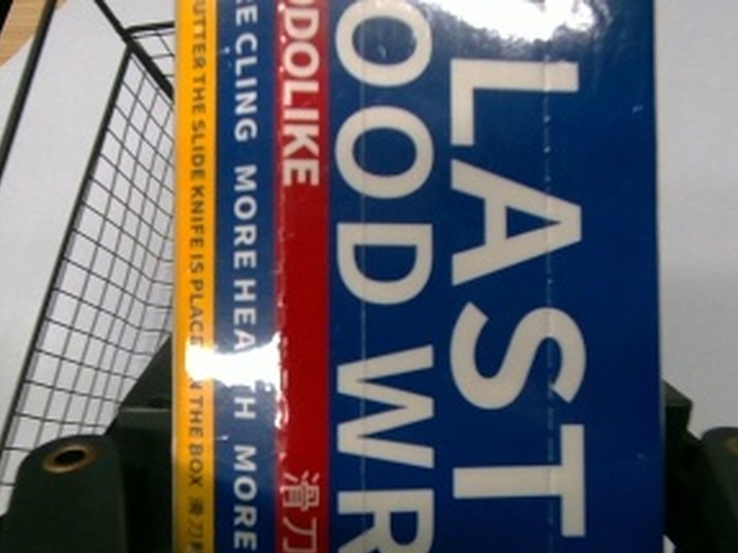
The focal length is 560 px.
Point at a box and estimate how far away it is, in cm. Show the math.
Pixel: (417, 394)
Edges: (176, 307), (656, 307)
Span in the image = 656 − 176 = 480 px
Real span ≈ 4.9 cm
Distance = focal length × real span ÷ span in the image = 560 × 4.9 ÷ 480 = 5.7 cm
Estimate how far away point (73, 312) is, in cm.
31.7
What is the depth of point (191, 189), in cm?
5.7
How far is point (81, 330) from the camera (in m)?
0.311
